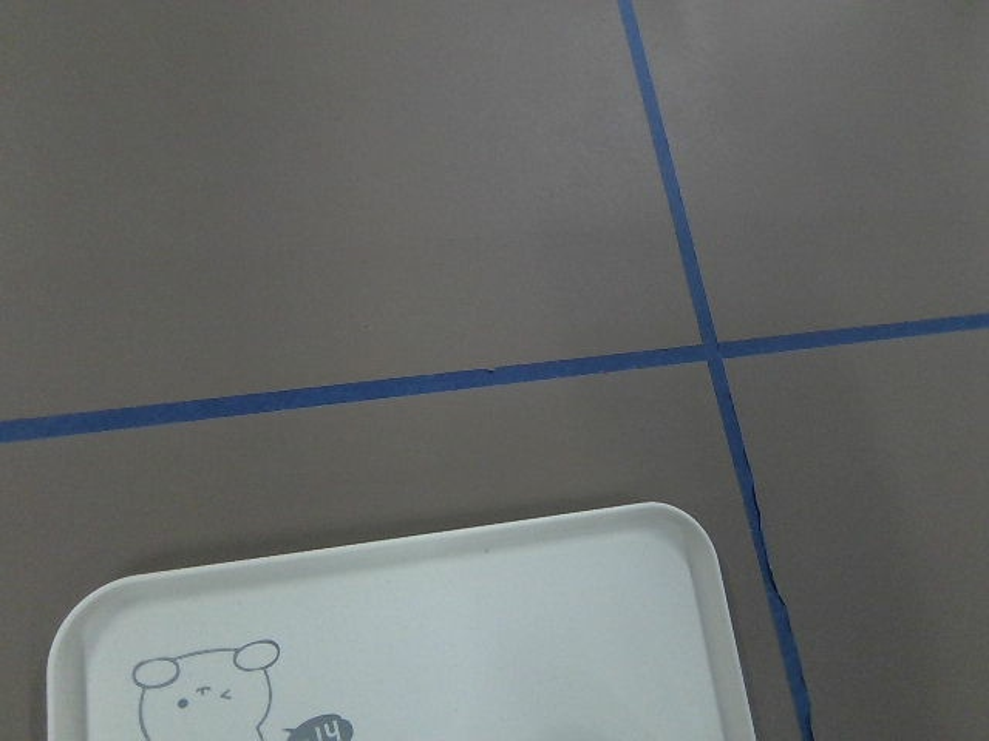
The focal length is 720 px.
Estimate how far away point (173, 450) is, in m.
0.34
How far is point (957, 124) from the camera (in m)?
0.51
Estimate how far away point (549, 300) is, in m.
0.40
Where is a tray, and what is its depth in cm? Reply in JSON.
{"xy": [578, 625], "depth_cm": 35.7}
